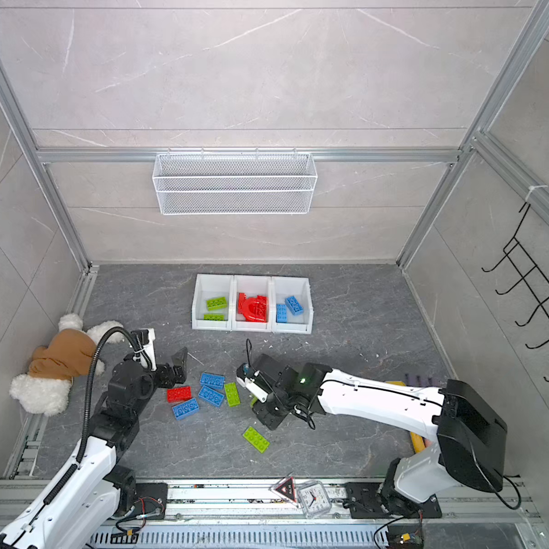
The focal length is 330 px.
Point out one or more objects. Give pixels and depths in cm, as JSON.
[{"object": "green lego brick", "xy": [213, 304], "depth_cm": 108.6}, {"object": "blue lego brick", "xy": [282, 311], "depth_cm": 107.3}, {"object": "blue lego brick", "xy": [208, 395], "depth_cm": 89.9}, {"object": "green lego brick", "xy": [257, 440], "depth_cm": 83.2}, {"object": "red lego brick", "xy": [174, 394], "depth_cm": 89.4}, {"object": "red warning triangle toy", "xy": [287, 489], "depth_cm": 76.3}]
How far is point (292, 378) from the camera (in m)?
0.650
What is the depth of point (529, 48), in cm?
74.2
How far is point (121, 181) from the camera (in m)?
1.015
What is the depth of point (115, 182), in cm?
101.9
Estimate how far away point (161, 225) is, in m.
1.141
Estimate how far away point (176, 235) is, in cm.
118.5
